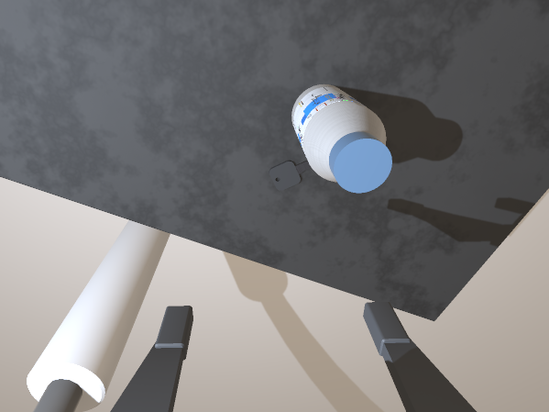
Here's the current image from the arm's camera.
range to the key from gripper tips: 191mm
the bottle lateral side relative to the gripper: right
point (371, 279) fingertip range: 265mm
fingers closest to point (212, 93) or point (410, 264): point (212, 93)
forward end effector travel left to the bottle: 80mm
